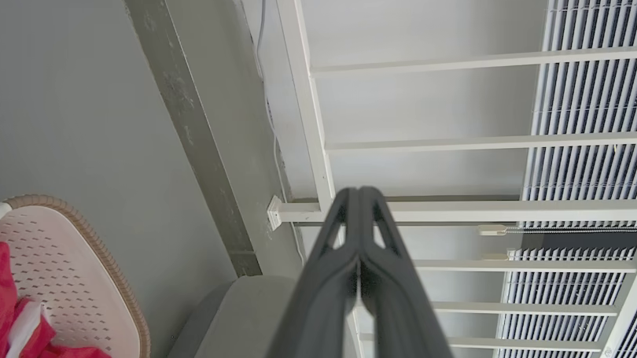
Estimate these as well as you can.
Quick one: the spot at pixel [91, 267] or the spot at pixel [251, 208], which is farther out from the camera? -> The spot at pixel [251, 208].
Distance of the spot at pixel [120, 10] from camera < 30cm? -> No.
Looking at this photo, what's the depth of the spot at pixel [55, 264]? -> 42.7cm.
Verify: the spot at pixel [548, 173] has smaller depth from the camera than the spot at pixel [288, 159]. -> Yes.
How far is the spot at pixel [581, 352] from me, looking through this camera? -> 114.4cm.
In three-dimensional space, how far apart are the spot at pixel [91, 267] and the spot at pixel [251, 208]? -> 48.7cm.
